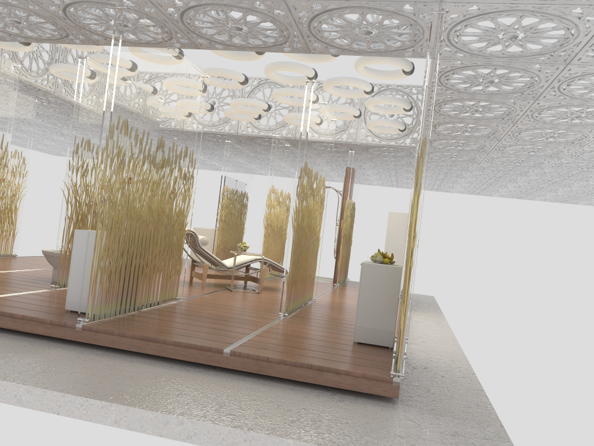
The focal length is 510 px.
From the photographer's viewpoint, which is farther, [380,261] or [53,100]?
[53,100]

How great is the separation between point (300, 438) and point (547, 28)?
3.68 meters

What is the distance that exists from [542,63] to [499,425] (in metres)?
3.38

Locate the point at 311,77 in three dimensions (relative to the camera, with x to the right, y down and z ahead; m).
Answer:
(0.19, -1.94, 6.85)

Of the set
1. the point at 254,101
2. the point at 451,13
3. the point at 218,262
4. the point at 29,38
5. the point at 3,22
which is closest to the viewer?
the point at 451,13

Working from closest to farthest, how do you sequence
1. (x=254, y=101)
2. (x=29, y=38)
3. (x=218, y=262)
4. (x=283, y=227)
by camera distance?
(x=29, y=38) < (x=218, y=262) < (x=254, y=101) < (x=283, y=227)

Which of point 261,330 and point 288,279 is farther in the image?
point 288,279

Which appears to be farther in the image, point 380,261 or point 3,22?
point 3,22

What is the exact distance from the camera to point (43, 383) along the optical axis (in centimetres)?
314

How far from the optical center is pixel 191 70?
17.9 ft

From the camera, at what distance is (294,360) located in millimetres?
3735

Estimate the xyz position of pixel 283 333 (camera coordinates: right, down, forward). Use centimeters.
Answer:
(-12, 101, 472)

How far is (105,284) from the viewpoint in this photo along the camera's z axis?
4.32m

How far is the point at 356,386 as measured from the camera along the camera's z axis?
11.7ft

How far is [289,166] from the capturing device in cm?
1015

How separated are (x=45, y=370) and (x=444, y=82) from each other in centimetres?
481

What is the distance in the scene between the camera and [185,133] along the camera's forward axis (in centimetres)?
550

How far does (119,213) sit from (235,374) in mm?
1717

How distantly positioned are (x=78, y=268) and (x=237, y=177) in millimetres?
6643

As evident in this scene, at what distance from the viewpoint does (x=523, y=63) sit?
4934mm

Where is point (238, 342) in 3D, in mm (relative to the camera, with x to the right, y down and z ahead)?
(-474, 959, 4137)

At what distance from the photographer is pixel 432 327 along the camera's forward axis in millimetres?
7142

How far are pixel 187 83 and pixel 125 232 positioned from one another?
1.80 m
